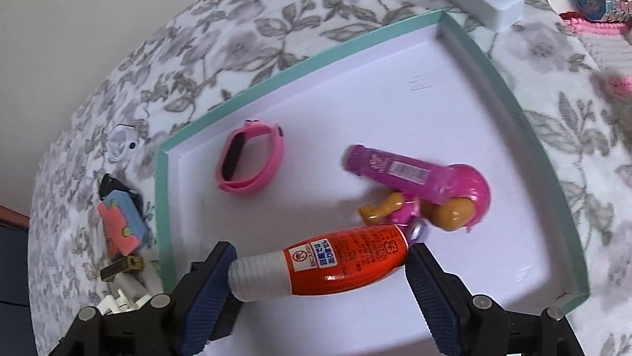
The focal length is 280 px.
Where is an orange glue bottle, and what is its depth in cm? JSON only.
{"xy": [352, 259], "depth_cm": 10.6}
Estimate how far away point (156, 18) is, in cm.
40.4
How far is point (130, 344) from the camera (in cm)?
5.8
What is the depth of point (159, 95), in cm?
32.6
